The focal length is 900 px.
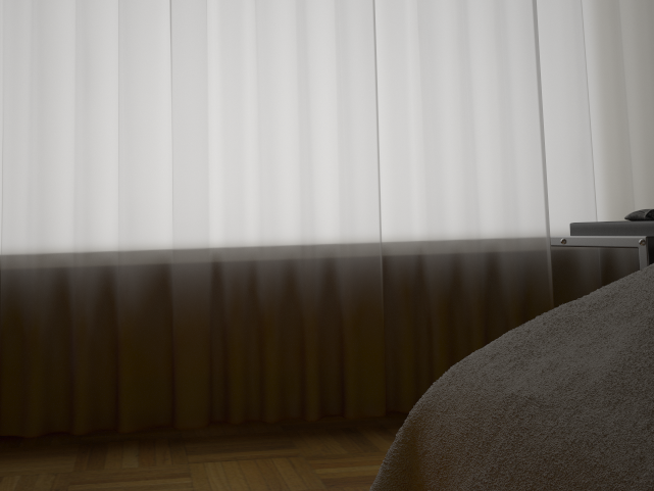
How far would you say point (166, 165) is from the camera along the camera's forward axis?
2284mm

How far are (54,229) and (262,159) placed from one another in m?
0.55

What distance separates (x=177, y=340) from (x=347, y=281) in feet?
1.49

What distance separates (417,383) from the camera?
7.96ft

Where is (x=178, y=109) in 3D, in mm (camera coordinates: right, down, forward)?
(-376, -342, 2240)

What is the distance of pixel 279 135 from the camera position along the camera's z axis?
2.33 metres

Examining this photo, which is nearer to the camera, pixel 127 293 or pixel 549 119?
pixel 127 293

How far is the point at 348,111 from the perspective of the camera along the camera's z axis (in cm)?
233

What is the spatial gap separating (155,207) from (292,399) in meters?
0.60

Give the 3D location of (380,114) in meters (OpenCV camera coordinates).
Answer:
(0.14, -0.35, 2.41)

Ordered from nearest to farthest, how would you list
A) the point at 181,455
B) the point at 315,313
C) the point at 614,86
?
the point at 181,455
the point at 315,313
the point at 614,86

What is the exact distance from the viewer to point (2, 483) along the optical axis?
194 cm

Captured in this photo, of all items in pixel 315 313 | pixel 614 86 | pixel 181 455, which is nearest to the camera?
pixel 181 455

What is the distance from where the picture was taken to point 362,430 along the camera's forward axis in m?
2.39

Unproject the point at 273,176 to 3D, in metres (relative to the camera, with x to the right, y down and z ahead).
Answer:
(-0.14, -0.18, 2.31)

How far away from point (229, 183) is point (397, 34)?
603mm

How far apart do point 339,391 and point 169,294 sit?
0.50m

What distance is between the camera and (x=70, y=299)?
2.22 m

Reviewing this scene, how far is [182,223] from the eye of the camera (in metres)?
2.24

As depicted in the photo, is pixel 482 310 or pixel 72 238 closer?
pixel 72 238

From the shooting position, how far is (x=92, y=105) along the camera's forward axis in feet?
7.26

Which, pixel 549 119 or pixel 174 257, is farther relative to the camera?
pixel 549 119

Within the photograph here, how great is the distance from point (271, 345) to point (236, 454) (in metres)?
0.29
